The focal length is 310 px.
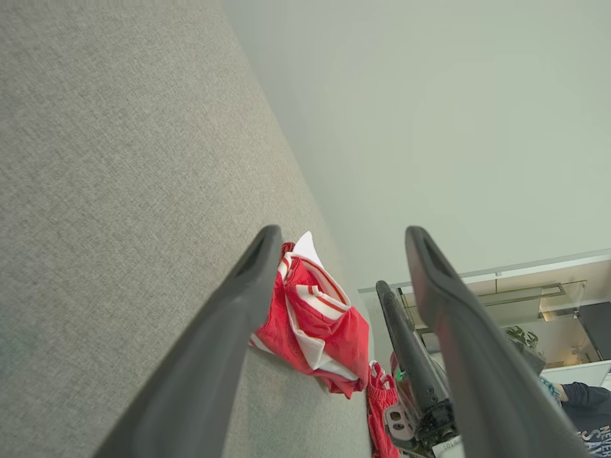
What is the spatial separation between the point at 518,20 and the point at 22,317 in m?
0.746

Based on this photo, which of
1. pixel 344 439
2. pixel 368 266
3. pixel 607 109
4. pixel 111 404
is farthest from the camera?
pixel 368 266

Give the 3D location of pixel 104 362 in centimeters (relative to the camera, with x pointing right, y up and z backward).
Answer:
(-10.0, -6.7, -16.3)

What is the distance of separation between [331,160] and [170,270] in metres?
0.619

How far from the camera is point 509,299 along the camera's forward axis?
289.6 centimetres

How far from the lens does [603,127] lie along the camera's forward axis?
56.7 cm

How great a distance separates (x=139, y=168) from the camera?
0.626ft

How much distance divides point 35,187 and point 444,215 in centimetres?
80.8

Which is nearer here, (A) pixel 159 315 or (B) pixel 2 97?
(B) pixel 2 97

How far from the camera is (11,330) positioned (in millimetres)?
133

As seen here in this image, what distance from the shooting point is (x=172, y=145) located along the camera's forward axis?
21.7 cm

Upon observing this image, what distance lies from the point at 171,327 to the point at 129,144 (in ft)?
0.368

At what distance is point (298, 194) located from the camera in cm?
43.3

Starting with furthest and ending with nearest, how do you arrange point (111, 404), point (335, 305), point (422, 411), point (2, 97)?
point (335, 305), point (422, 411), point (111, 404), point (2, 97)

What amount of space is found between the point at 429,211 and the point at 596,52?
456mm

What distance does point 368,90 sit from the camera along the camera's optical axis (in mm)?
646

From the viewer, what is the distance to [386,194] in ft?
2.606

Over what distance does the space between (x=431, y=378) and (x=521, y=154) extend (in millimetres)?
643

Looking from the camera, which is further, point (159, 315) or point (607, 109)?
point (607, 109)

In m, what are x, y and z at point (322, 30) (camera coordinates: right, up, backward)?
(0.033, 0.393, -0.596)

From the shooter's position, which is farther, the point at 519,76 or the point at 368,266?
the point at 368,266

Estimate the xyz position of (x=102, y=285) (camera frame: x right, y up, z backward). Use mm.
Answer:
(-103, -29, -165)

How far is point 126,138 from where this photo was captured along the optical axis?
0.612 feet
